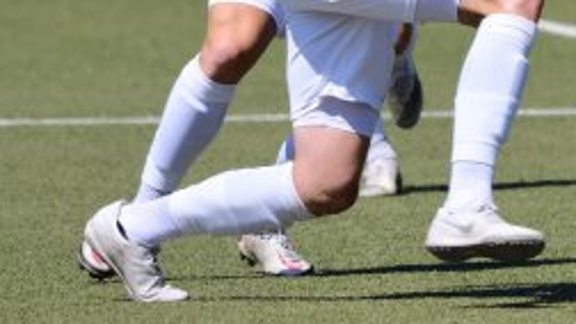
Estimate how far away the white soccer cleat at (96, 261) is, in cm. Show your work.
Edge pixels: (82, 239), (114, 275)
Physical span ≈ 13.8 cm
Apparent span = √((114 - 82)² + (275 - 239)²) = 48 px
Focal length ≈ 5350 px
Depth = focal length × physical span / apparent span = 5350 × 13.8 / 48 = 1538.1 cm
